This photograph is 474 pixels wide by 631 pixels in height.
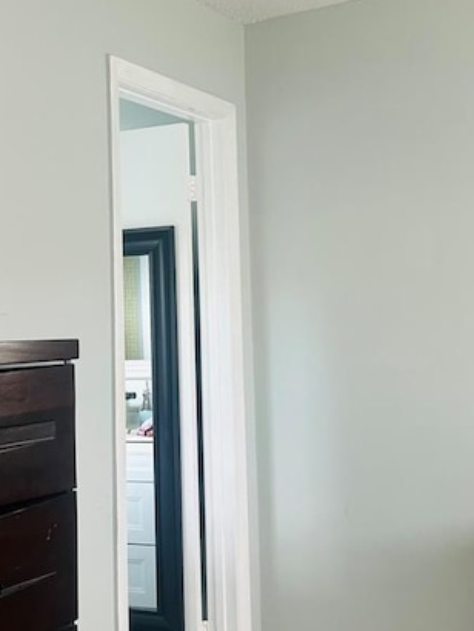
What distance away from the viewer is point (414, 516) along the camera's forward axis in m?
3.17

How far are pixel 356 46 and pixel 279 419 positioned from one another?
4.39ft

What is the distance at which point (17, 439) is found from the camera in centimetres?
159

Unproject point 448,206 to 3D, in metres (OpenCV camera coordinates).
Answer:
(0.70, -0.36, 3.12)

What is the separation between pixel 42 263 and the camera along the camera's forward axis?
2.48m

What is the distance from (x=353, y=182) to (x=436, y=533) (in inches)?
47.2

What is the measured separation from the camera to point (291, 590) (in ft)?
11.2

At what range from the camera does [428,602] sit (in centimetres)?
315

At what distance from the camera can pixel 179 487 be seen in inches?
134

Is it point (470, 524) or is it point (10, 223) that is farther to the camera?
point (470, 524)

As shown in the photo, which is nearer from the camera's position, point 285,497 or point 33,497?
point 33,497

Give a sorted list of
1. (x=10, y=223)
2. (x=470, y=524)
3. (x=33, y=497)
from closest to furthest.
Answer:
1. (x=33, y=497)
2. (x=10, y=223)
3. (x=470, y=524)

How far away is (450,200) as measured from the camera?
312cm

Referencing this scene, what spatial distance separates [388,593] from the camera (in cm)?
322

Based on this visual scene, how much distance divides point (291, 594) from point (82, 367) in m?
1.30

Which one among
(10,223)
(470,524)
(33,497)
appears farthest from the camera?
(470,524)

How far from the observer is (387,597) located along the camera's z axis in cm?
322

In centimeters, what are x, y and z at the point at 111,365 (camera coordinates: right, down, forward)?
(-36, 14, 272)

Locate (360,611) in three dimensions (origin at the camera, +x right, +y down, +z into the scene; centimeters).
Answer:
(42, 99, 327)

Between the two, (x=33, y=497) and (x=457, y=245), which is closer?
(x=33, y=497)

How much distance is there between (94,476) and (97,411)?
0.18 meters

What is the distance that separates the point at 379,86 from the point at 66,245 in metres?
1.30

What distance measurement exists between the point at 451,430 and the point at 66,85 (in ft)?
5.32
